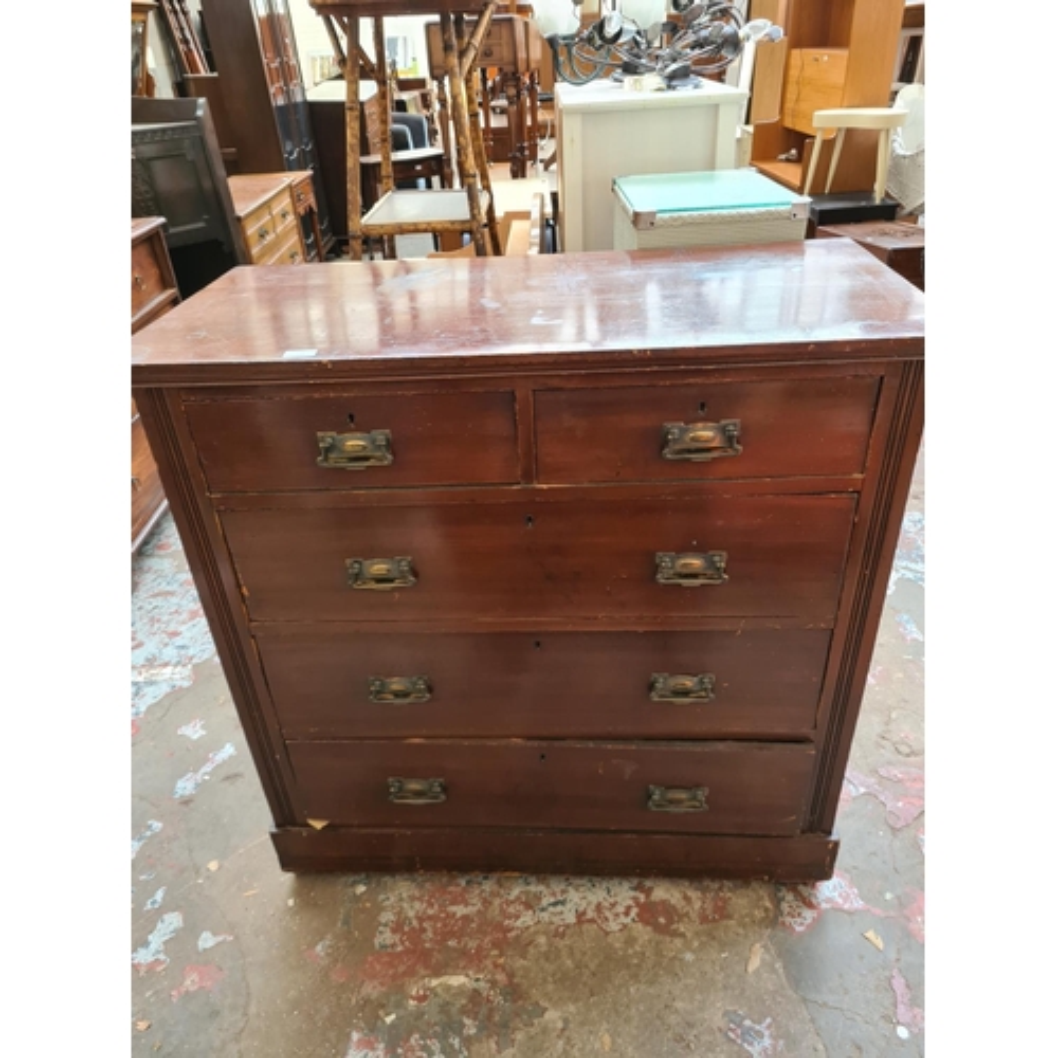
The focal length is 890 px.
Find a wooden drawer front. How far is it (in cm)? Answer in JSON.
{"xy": [544, 559], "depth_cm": 127.8}
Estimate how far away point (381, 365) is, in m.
1.135
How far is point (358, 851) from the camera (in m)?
1.580
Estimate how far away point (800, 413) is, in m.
1.156
